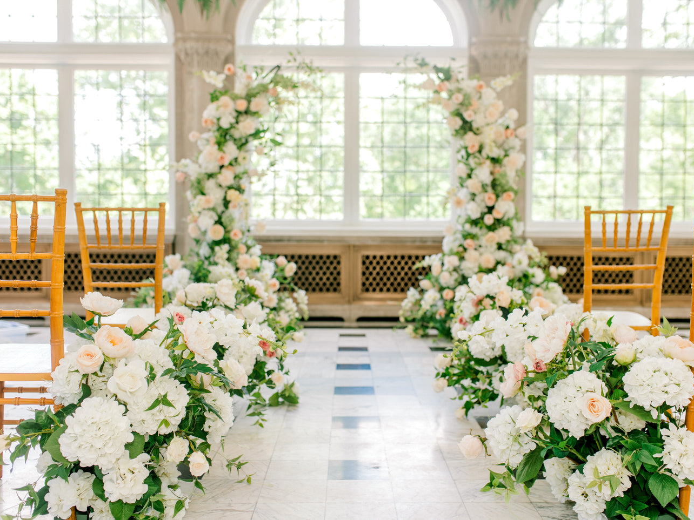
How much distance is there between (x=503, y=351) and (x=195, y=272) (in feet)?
7.95

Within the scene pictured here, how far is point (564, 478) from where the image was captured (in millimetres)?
1765

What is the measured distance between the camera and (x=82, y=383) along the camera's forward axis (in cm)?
167

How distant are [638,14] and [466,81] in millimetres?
2448

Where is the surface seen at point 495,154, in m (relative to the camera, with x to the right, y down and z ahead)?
(1.05, -0.75, 4.27)

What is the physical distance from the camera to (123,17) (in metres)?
5.53

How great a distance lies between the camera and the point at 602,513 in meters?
1.72

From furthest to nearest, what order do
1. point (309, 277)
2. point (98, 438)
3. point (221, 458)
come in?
point (309, 277) > point (221, 458) > point (98, 438)

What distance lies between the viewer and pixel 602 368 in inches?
67.6

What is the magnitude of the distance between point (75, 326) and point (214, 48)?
404cm

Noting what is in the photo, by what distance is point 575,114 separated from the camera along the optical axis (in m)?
5.63

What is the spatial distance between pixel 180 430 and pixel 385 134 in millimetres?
4274

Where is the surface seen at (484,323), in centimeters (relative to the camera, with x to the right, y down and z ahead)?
(54, 25, 238)

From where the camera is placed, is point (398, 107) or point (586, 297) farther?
point (398, 107)

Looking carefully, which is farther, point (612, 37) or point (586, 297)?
point (612, 37)

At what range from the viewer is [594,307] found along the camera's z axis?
17.6ft

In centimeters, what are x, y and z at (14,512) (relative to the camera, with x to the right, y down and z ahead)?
(-101, 77, 188)

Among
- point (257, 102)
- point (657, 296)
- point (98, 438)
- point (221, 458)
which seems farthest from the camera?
point (257, 102)

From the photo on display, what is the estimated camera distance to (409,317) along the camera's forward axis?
505 centimetres

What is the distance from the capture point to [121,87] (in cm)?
561

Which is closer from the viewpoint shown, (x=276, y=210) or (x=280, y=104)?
(x=280, y=104)

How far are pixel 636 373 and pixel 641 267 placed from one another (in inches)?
66.5

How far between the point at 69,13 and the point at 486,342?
504cm
